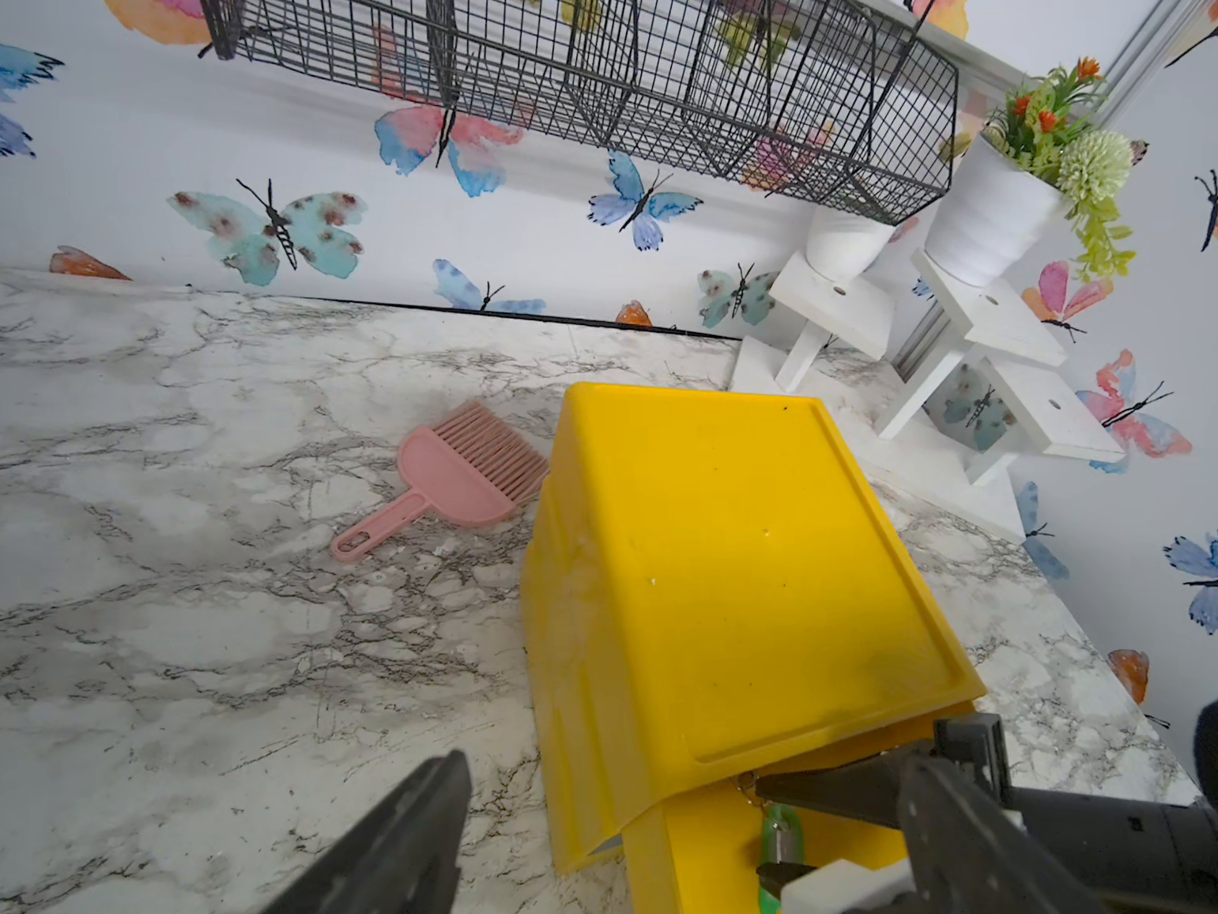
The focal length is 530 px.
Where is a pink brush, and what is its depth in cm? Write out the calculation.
Position in the image: (472, 470)
Edges: (337, 536), (525, 441)
Span in pixels = √((525 - 337)² + (536 - 441)²) = 211 px
Actual span ≈ 17.6 cm
Distance = focal length × actual span / span in pixels = 530 × 17.6 / 211 = 44.2 cm
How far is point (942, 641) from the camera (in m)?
0.28
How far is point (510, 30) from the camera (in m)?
0.45
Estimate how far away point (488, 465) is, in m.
0.50
